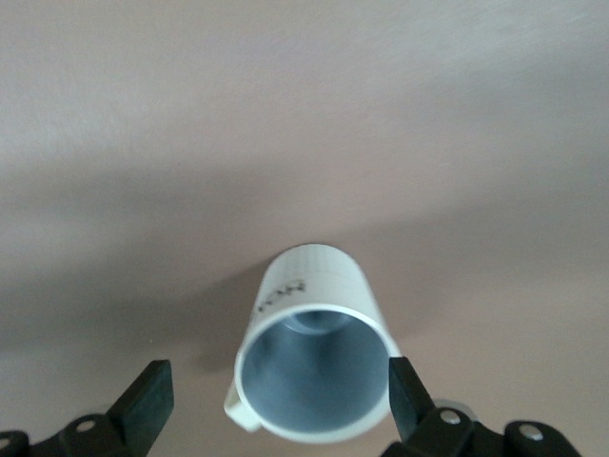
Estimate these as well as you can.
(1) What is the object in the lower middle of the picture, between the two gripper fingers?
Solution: It is a white mug with its open end facing the camera.
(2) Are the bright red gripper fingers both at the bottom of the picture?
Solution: Yes, but they're black, not red.
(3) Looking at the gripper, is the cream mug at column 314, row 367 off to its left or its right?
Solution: For the cream mug at column 314, row 367, it's right.
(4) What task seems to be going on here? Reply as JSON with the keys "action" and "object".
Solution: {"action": "reaching to grasp", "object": "mug"}
